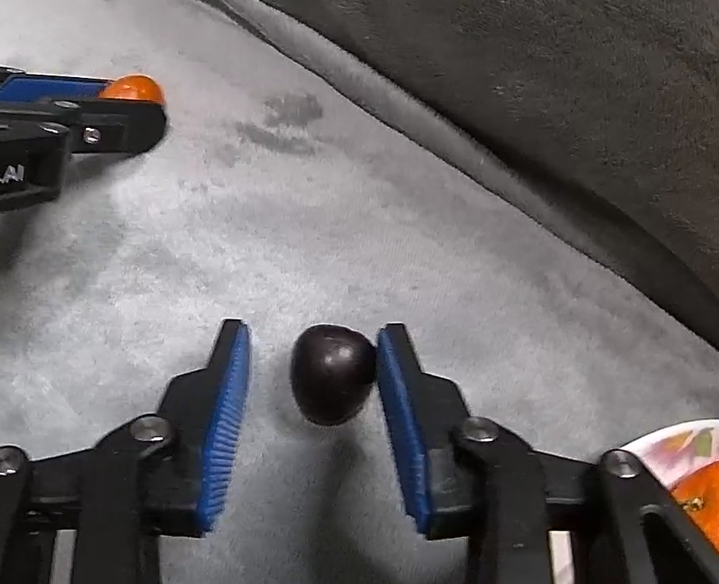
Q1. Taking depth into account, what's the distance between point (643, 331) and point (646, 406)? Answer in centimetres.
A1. Approx. 2.9 centimetres

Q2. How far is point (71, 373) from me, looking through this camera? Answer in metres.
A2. Approx. 0.128 metres

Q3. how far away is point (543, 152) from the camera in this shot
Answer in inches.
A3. Approx. 6.3 inches

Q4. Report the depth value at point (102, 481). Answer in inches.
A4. Approx. 2.5 inches

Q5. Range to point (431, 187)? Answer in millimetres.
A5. Approx. 174 millimetres

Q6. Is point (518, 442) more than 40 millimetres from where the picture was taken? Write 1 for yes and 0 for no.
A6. 1

